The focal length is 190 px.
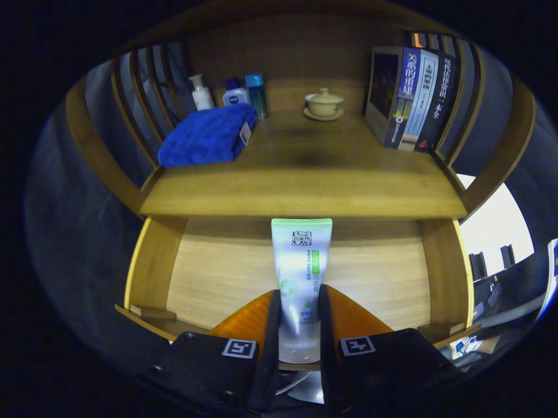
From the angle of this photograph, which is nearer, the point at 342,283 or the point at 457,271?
the point at 457,271

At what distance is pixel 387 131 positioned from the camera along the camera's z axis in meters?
0.270

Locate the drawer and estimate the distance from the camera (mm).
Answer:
[213,273], 318 mm

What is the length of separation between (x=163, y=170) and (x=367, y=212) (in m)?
0.378

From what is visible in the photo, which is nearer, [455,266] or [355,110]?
[455,266]

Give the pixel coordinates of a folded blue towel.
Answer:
[207, 138]

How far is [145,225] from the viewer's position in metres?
0.278

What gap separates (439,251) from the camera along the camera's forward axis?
0.227 meters

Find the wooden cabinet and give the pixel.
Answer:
[97, 157]

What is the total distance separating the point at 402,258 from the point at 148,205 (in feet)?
1.535

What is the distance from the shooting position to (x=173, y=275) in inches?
12.68

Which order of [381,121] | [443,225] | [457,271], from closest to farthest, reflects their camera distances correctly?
[457,271], [443,225], [381,121]

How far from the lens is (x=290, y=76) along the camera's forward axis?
1.146 ft

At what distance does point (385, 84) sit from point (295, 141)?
0.223 metres

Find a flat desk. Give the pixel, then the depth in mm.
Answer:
(306, 174), 272 mm

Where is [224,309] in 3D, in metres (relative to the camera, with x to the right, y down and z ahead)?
(-0.099, 0.194, 0.272)

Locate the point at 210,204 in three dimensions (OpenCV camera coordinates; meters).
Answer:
(-0.099, -0.008, 0.261)

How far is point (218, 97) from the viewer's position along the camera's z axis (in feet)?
1.332

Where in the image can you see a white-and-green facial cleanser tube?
(300, 262)

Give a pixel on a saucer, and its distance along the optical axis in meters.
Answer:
[324, 117], 0.359 meters

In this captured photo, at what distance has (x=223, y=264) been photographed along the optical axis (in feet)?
1.073

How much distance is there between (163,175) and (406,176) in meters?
0.437

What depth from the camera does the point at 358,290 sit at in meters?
0.262
